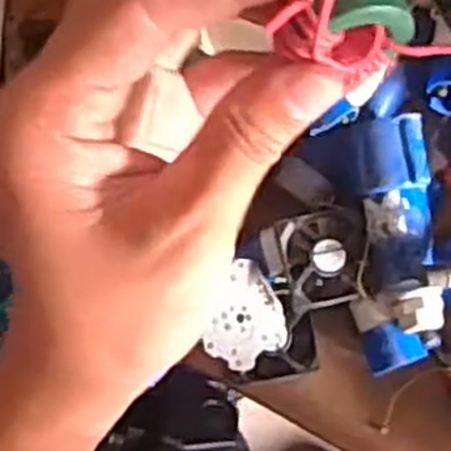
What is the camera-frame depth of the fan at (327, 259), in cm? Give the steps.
Edges: (323, 207), (323, 309)
True span across the view ≈ 9.1 cm
Span in pixels = 309 - 207 = 102 px
Focal length ≈ 920 px
Distance from the camera = focal length × true span / span in pixels = 920 × 9.1 / 102 = 82.1 cm
